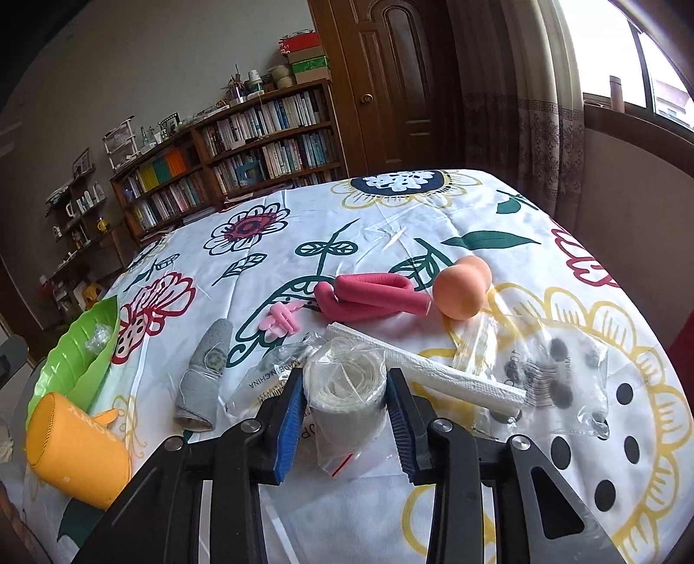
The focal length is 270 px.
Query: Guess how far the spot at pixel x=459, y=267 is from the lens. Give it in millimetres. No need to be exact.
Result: 171 millimetres
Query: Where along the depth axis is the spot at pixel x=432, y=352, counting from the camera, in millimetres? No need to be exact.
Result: 168 millimetres
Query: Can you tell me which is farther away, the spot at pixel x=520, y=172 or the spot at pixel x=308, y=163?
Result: the spot at pixel x=308, y=163
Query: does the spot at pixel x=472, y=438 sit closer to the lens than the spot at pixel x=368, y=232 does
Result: yes
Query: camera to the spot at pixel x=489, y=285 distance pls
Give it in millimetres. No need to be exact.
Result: 184 millimetres
